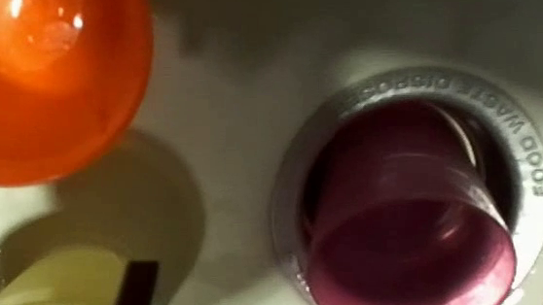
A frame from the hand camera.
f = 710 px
Operator: Straight-line distance, the spot at pixel (227, 181) to the spot at pixel (428, 157) in centimeters? Answer in a sentence.
Robot: The distance from the spot at pixel (227, 181) to the spot at pixel (428, 157) is 7.5 centimetres.
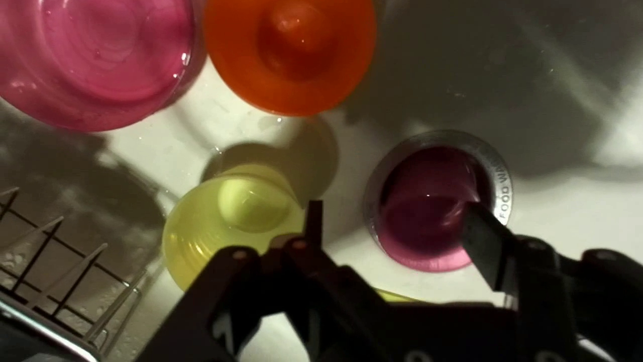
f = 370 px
Operator: Straight-line distance, the spot at pixel (547, 66) to the spot at pixel (142, 224) in centimeters? Answer in a sentence.
Robot: The distance from the spot at pixel (547, 66) to the spot at pixel (142, 224) is 30.3 centimetres.
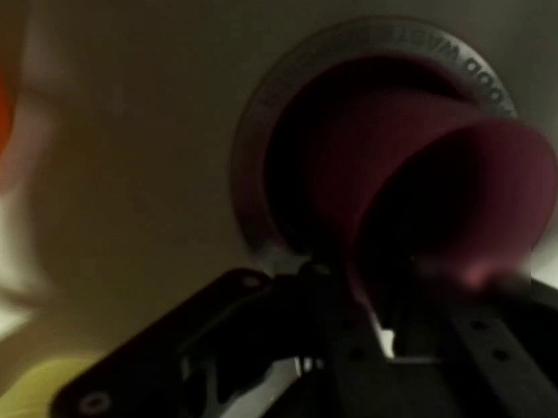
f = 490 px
Operator: Straight-line distance, the spot at pixel (520, 379) to the spot at pixel (229, 220) in centimeters? Answer in a sentence.
Robot: The distance from the spot at pixel (520, 379) to the spot at pixel (229, 220) is 11.2 centimetres.
